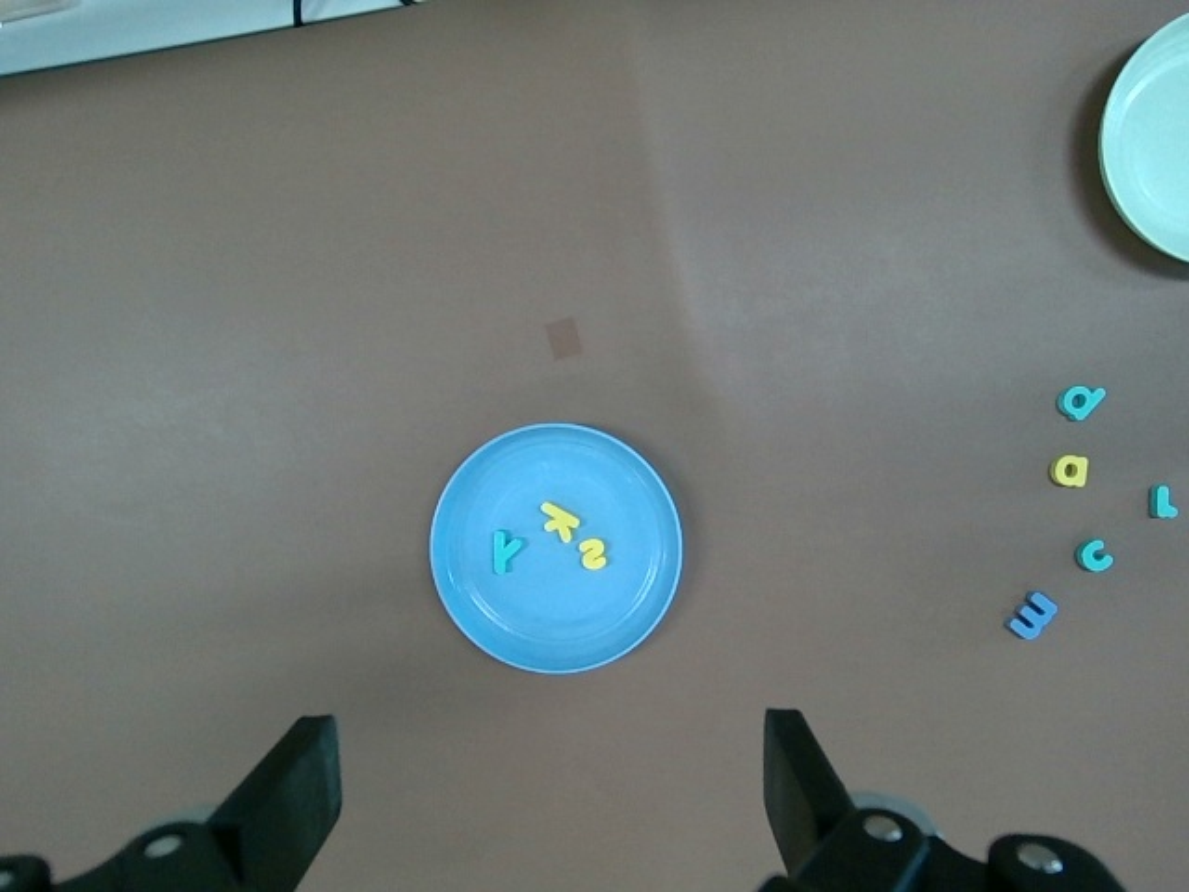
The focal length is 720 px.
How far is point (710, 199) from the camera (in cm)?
57.4
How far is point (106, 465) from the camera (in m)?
0.59
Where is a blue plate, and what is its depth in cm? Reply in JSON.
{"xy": [554, 537], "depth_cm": 58.1}
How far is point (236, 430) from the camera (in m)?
0.59
